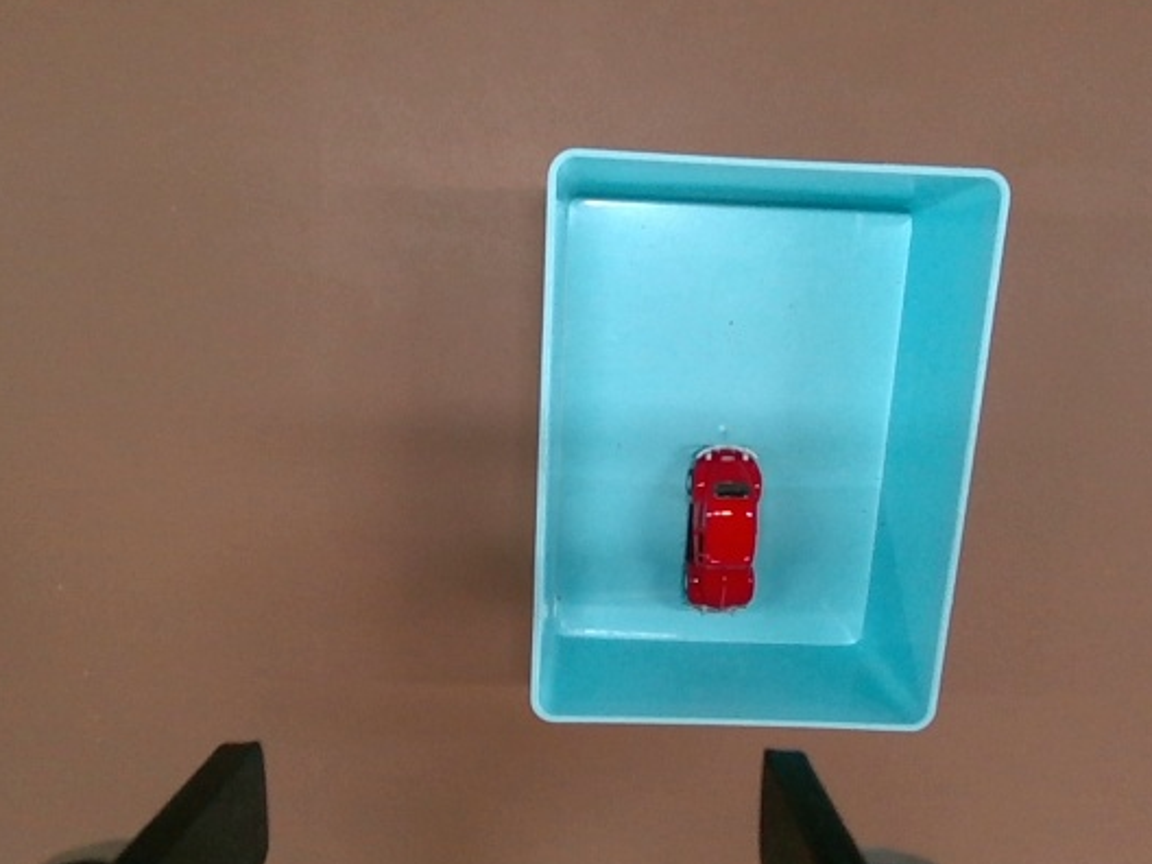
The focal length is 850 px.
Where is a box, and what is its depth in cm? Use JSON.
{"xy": [941, 439], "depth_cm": 49.0}
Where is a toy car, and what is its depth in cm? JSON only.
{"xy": [725, 526], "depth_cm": 50.5}
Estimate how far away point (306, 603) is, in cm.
57.9
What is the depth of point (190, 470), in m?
0.56
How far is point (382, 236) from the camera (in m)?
0.53
